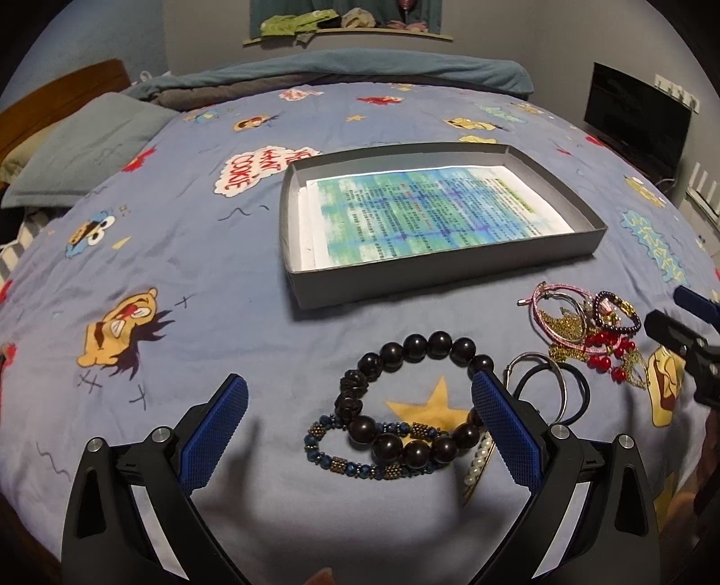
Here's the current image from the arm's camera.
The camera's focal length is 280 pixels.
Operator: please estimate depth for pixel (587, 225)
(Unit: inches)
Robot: 8.3
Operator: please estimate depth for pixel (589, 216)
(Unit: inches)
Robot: 8.1
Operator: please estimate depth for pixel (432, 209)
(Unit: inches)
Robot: 10.1
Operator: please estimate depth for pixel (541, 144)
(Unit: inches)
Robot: 16.9
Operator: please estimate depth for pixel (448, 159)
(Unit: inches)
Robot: 12.2
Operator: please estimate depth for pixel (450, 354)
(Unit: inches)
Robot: 6.2
